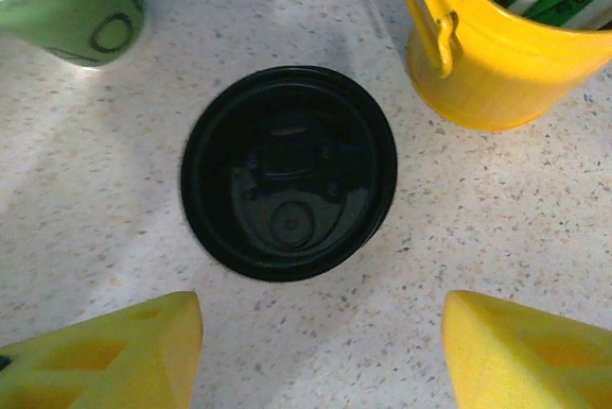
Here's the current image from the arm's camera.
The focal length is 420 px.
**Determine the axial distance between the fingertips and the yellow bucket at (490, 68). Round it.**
about 0.09 metres

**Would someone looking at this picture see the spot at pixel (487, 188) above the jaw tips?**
yes

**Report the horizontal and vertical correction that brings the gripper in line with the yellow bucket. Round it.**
0.07 metres to the right and 0.03 metres up

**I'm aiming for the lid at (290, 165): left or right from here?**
left

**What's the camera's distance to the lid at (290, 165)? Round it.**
about 0.19 metres

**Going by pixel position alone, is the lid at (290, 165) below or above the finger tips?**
above

